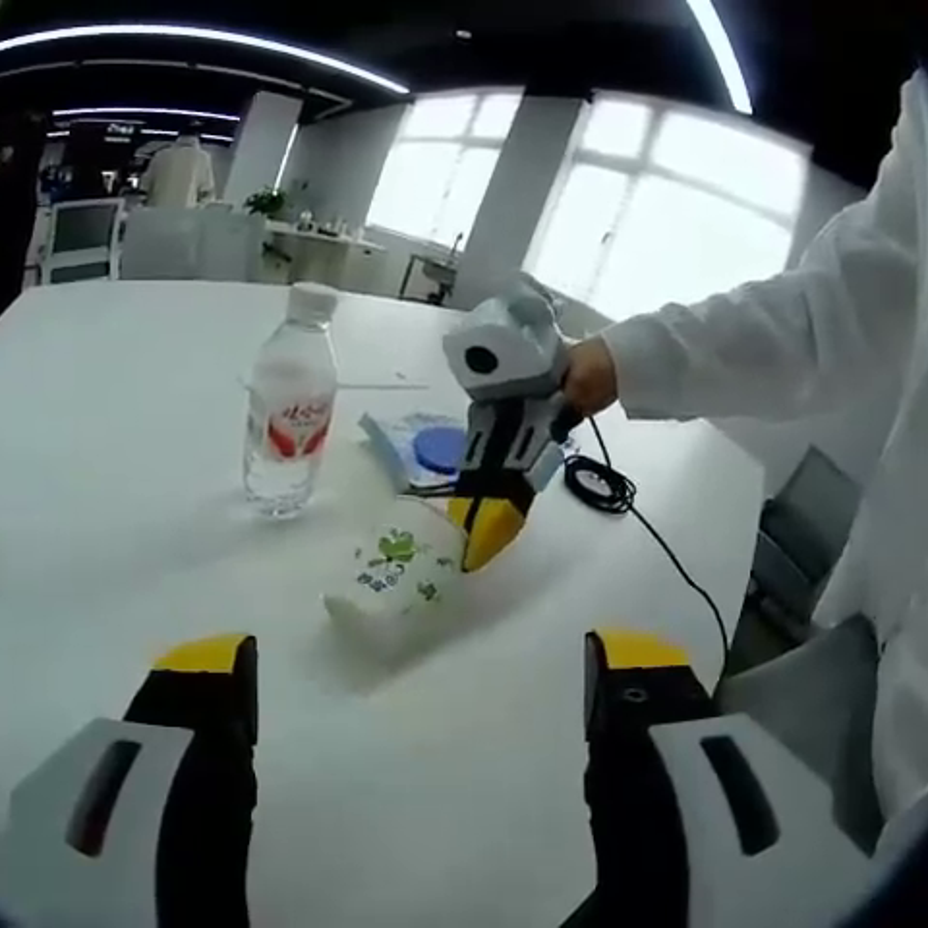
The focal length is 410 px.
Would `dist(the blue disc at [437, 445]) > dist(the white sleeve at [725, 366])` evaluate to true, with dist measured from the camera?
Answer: yes
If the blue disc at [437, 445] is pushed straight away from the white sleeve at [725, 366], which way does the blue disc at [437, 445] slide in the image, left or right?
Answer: left
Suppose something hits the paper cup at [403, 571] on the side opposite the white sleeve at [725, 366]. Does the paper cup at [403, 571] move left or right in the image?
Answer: right
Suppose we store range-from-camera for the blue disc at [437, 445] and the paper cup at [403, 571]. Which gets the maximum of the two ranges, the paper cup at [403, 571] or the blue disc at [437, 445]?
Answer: the blue disc
